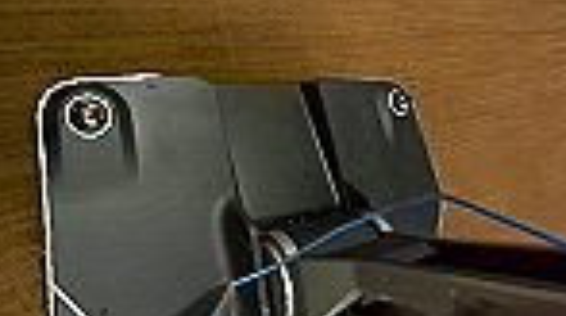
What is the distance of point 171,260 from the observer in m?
0.444

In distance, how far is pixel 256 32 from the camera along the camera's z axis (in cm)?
77.5

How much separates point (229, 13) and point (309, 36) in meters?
0.196

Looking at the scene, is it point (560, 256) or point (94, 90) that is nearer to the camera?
point (560, 256)

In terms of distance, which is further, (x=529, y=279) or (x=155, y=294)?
(x=155, y=294)

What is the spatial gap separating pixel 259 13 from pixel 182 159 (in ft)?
1.569

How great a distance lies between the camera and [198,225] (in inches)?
18.26

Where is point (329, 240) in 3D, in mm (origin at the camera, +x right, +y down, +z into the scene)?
(57, 102, 432)

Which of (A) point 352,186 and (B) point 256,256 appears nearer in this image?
(B) point 256,256

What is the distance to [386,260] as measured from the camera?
31.3cm

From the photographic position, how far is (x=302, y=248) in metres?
0.417

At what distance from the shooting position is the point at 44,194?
39.8cm

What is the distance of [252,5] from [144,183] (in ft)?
1.774

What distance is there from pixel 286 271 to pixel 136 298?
0.600ft

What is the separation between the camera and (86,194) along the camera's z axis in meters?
0.424

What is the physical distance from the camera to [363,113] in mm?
651

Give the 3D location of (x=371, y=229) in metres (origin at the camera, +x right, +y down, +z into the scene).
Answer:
(0.119, 0.096, 0.472)

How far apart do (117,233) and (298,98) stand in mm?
381

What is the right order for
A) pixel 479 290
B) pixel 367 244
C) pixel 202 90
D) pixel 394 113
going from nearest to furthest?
pixel 479 290
pixel 367 244
pixel 202 90
pixel 394 113

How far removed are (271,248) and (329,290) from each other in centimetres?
9.3

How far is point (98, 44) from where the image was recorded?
29.82 inches

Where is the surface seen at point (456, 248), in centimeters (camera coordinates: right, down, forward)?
(15.7, 8.2, 31.7)

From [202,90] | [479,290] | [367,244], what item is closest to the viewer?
[479,290]
